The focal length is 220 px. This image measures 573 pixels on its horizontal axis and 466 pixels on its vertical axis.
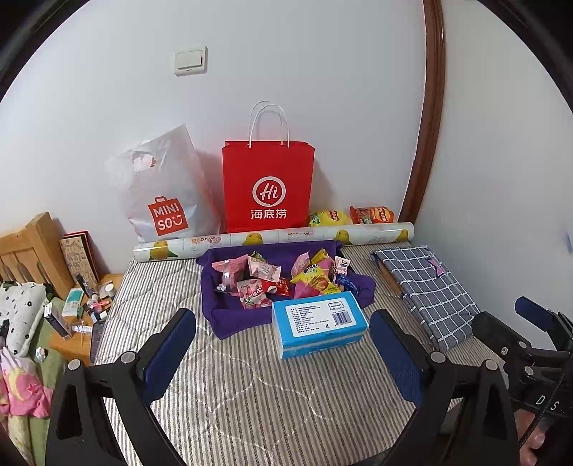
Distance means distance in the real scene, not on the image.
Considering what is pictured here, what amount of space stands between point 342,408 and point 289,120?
68.2 centimetres

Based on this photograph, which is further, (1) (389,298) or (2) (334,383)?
(1) (389,298)

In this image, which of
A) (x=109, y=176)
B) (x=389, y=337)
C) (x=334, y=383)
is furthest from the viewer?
(x=109, y=176)

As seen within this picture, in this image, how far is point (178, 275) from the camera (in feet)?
1.636

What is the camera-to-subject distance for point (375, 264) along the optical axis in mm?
591

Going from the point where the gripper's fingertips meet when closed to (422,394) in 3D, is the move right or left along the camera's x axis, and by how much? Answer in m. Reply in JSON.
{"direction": "right", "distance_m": 0.049}

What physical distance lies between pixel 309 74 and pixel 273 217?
0.435 metres

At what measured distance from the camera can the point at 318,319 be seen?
35.6 cm

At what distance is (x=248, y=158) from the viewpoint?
1.601 ft

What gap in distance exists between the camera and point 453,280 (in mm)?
495

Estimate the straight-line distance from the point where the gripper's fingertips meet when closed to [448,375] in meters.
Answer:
0.099

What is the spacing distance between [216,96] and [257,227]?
388 mm

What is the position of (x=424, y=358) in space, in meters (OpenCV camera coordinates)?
(0.055, 0.042, 0.064)

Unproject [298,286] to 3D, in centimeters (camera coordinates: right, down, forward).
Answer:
(3.4, 7.9, 45.4)

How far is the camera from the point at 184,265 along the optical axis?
21.12 inches

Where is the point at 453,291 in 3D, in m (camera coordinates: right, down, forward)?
(0.473, 0.118, 0.466)

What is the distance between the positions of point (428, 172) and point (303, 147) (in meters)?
0.534

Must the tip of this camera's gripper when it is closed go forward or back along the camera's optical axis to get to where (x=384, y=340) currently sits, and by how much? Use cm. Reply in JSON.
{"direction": "back", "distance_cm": 3.9}

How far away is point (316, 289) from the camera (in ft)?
1.463

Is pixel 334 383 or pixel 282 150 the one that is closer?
pixel 334 383

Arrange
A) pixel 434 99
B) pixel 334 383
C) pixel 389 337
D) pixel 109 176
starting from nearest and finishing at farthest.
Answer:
pixel 389 337
pixel 334 383
pixel 109 176
pixel 434 99

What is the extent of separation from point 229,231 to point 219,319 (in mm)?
286

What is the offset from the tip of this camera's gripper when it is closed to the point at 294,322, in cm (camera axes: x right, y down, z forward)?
(2.1, 8.6, 22.0)

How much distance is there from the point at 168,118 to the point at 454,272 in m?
1.029

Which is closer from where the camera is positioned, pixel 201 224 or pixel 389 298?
pixel 389 298

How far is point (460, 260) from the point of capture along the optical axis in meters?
0.574

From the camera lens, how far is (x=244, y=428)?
0.242m
